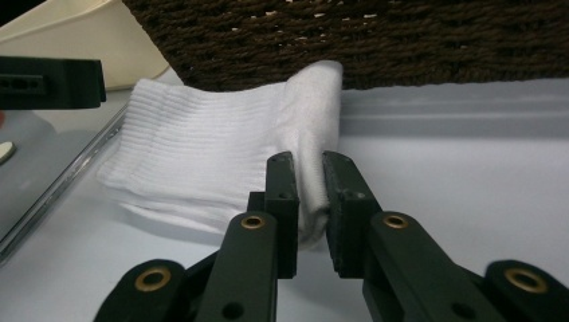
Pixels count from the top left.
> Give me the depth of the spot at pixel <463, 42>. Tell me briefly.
About 13.9 cm from the camera.
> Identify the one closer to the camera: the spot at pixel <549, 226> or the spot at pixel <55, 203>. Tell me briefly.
The spot at pixel <549, 226>, I think.
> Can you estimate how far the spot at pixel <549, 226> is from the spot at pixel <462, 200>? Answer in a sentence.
I get 2.6 cm.
